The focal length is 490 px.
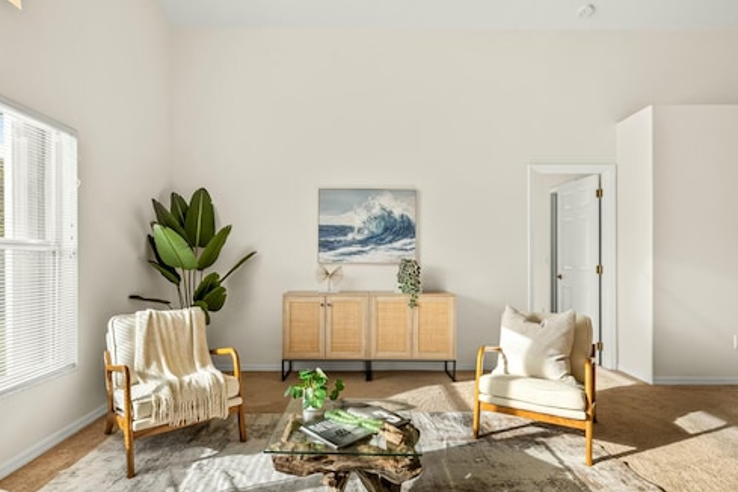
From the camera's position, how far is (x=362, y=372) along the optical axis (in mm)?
5274

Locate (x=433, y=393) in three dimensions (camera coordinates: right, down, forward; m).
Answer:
(0.60, 1.36, 4.47)

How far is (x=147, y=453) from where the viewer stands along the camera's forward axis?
3.14 m

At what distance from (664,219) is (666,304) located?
843 mm

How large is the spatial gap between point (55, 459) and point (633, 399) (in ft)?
14.7

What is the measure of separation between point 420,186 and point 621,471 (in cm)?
340

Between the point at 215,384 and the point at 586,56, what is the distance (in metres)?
5.06

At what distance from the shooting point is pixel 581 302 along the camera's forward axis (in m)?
5.84

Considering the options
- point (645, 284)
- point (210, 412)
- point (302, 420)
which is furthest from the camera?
point (645, 284)

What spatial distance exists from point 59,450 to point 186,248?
190cm

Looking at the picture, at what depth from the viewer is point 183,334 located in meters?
3.54

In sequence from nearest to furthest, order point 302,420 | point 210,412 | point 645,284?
point 302,420
point 210,412
point 645,284

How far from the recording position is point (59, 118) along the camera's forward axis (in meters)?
3.45

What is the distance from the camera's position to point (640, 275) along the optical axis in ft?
16.3

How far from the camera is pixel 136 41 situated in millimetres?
4608

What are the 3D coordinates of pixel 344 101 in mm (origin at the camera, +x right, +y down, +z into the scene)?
(-266, -1609, 5447)

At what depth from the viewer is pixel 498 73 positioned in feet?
17.8

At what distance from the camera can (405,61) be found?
5438 mm

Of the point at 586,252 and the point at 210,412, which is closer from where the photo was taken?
the point at 210,412

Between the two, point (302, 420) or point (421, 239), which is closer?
point (302, 420)

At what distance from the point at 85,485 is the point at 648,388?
4.65 m

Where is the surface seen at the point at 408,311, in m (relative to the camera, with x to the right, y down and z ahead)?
(0.41, 0.68, 5.00)

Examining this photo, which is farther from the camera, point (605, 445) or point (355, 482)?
point (605, 445)
